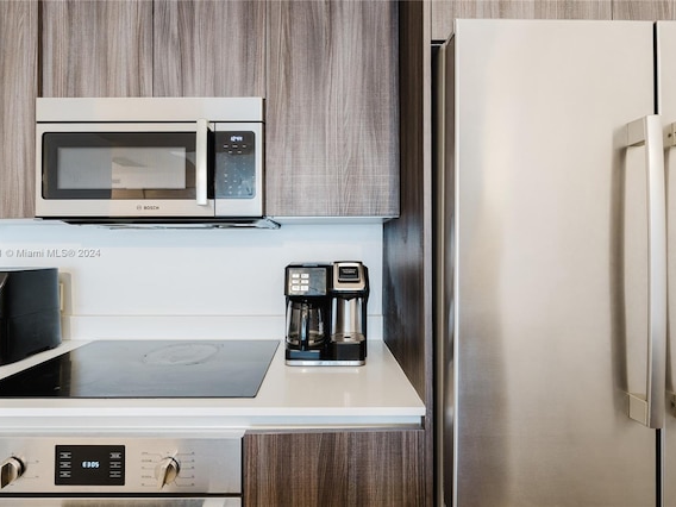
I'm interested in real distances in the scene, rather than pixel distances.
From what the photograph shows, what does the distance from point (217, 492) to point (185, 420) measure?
167 mm

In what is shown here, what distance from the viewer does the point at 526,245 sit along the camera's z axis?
0.91 metres

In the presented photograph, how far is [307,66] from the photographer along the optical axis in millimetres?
1264

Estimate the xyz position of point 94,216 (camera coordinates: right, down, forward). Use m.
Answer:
(-0.71, -0.11, 1.25)

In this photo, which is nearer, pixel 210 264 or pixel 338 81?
pixel 338 81

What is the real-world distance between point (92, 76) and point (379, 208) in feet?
3.02

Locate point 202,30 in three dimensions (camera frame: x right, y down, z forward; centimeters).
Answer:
(-39, -65, 126)

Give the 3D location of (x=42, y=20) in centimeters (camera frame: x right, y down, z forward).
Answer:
(-87, -68, 126)

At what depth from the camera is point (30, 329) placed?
53.0 inches

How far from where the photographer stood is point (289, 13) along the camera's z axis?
4.15ft

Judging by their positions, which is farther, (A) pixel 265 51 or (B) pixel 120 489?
(A) pixel 265 51

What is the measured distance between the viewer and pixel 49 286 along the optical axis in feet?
4.77

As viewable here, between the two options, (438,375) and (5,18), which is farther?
(5,18)

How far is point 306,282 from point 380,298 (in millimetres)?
433

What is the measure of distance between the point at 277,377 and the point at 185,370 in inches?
10.7

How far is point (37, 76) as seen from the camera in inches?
49.3

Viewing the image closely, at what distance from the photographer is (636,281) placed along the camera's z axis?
0.90m

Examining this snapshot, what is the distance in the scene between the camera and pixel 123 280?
1619 mm

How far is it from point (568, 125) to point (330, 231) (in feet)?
2.93

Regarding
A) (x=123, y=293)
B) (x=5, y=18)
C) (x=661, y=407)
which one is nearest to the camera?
(x=661, y=407)

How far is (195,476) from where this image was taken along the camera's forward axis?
37.0 inches

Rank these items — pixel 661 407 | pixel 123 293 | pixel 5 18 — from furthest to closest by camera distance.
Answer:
pixel 123 293 > pixel 5 18 > pixel 661 407

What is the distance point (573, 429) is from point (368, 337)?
81cm
